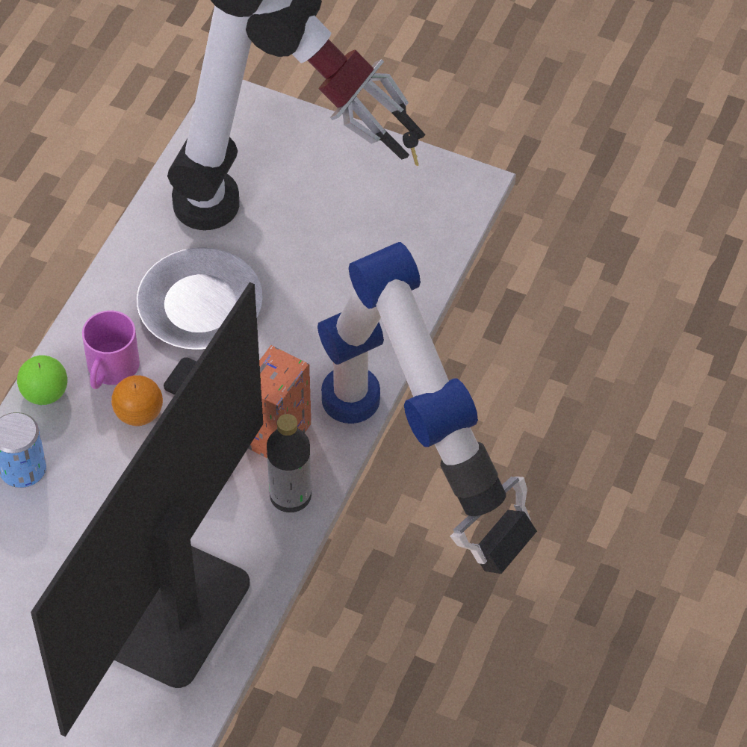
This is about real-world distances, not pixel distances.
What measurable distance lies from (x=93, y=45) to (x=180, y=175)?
158.2cm

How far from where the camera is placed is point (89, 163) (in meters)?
5.125

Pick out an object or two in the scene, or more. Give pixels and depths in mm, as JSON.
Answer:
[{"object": "can", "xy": [21, 450], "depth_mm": 3550}, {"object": "block", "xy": [506, 540], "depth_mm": 3290}]

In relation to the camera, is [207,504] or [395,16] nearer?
[207,504]

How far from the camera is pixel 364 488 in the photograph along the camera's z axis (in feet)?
15.292

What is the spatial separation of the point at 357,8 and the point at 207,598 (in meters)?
2.222

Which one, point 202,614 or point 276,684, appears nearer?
point 202,614

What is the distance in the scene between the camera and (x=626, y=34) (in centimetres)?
534.6

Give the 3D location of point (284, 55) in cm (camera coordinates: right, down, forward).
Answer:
(-13.4, -48.0, 352.0)

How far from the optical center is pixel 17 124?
204.18 inches

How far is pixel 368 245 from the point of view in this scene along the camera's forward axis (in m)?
3.907

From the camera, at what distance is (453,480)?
127.82 inches

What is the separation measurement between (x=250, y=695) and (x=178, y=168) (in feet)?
3.659

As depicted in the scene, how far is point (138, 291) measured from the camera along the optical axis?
150.67 inches

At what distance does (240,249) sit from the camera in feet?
12.800

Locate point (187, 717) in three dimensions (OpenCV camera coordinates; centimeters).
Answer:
(-27.2, 50.4, 341.9)

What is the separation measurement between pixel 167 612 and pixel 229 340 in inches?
17.98
